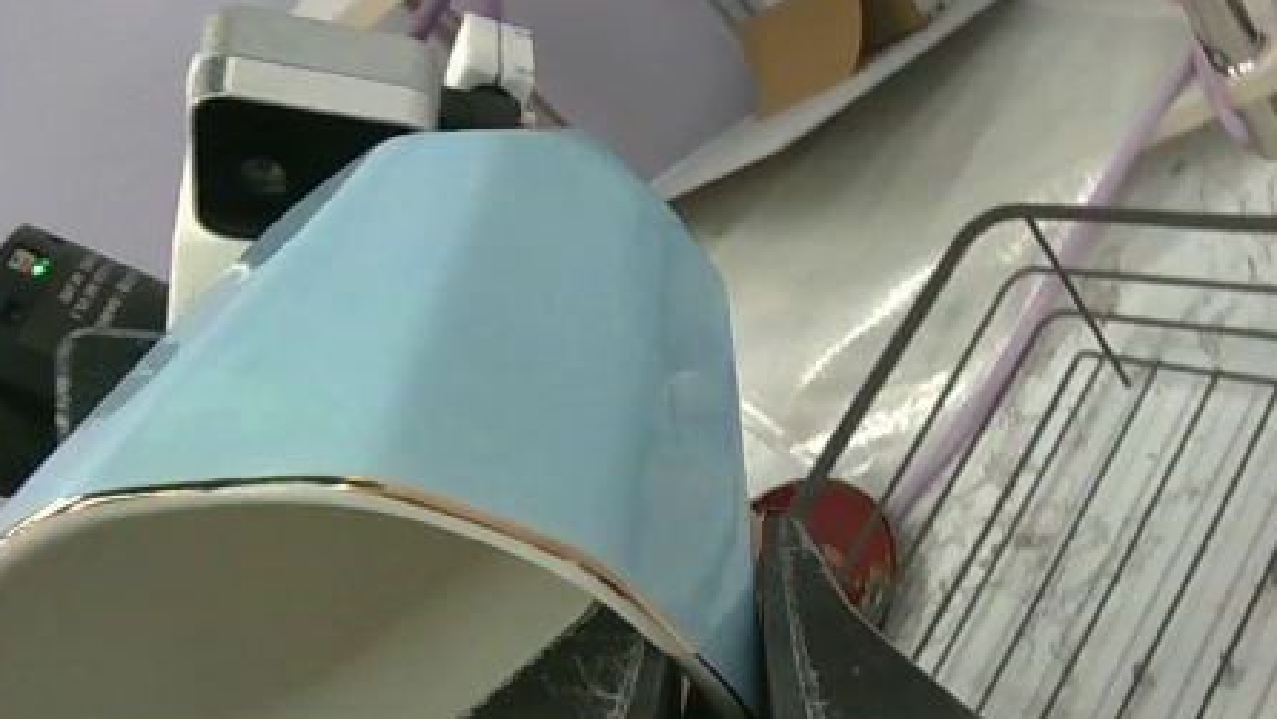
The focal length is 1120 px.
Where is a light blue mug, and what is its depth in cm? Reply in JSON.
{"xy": [436, 428], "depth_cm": 9.7}
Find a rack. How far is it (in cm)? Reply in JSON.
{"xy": [1206, 482], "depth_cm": 50.1}
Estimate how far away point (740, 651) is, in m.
0.10
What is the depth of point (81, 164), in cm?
73.4
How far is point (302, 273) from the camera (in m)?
0.12
